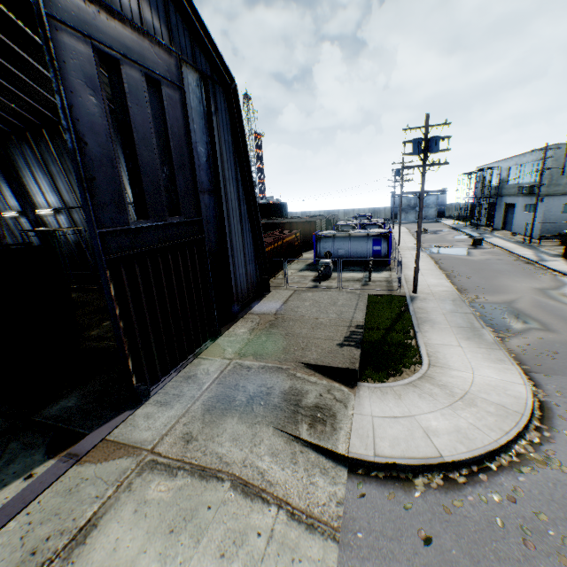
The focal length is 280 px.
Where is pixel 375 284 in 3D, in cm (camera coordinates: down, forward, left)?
(9, 1994, -645)

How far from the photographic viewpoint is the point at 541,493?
233 inches

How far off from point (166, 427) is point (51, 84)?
17.4m

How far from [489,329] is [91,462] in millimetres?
15380

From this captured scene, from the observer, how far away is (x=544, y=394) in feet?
28.5

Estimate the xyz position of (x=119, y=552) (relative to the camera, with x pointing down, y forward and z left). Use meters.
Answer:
(4.51, 4.76, 2.76)

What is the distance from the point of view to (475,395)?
8.56 m

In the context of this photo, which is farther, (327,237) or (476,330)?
(327,237)

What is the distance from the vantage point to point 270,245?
22812 millimetres

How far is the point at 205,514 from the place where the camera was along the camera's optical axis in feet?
17.3

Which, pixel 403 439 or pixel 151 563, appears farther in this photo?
pixel 403 439

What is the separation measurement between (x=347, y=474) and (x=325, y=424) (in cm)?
127

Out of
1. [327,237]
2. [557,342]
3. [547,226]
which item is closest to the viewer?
[557,342]

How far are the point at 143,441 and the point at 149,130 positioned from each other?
28.5 feet

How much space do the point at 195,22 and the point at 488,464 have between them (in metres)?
16.6

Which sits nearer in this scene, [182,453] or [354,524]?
[354,524]

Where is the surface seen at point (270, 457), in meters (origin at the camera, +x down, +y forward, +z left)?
(4.01, 6.54, 0.30)

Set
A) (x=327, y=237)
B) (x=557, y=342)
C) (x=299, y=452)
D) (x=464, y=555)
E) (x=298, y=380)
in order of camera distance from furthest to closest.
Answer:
(x=327, y=237)
(x=557, y=342)
(x=298, y=380)
(x=299, y=452)
(x=464, y=555)

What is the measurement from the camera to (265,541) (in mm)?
5043

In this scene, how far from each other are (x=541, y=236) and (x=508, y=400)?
102ft

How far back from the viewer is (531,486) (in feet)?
19.9

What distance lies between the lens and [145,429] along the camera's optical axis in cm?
741

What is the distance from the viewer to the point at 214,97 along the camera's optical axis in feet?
39.8
